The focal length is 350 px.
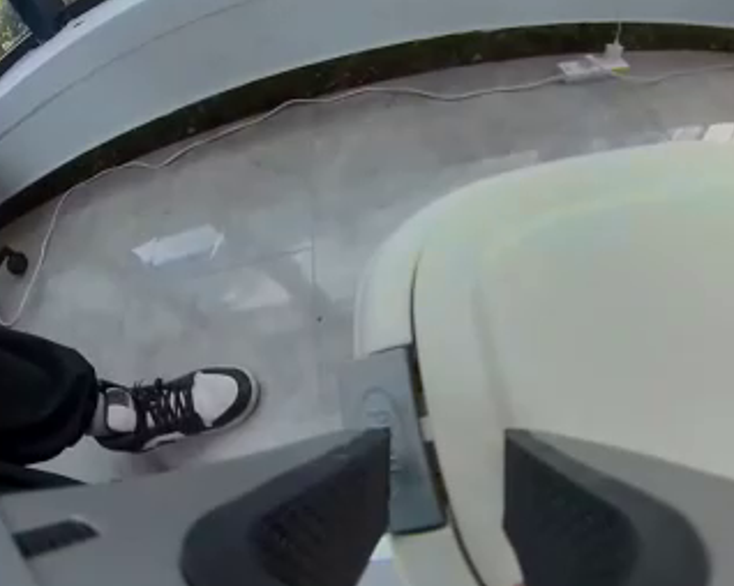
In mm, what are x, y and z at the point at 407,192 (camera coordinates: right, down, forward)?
(73, -191, 646)

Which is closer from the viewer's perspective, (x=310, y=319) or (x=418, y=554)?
(x=418, y=554)

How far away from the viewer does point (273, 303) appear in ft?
2.088

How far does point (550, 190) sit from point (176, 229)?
83.8cm

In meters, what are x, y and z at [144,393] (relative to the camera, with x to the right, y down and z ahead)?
(-0.346, 0.156, 0.514)

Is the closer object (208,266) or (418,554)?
(418,554)

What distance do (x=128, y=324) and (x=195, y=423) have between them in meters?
0.336

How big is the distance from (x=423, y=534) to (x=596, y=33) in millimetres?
1064

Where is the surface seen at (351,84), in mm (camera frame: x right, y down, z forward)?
(-56, -523, 801)

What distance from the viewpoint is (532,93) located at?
66.4 cm

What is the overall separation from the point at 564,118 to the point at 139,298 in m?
1.006

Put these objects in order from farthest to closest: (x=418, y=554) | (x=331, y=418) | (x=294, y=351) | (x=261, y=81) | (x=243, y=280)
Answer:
(x=261, y=81), (x=243, y=280), (x=294, y=351), (x=331, y=418), (x=418, y=554)

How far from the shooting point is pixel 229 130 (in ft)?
2.852

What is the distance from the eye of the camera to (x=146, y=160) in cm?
93.3

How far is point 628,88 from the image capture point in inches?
23.65

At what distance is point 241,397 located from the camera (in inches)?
21.61

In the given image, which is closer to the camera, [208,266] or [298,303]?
[298,303]

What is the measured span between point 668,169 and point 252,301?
0.641 metres

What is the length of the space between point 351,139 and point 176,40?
47.7 cm

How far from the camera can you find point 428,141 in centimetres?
68.2

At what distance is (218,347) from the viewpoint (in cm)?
63.5

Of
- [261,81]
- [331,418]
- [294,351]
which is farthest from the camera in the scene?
[261,81]

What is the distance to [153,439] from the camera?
51.6 centimetres
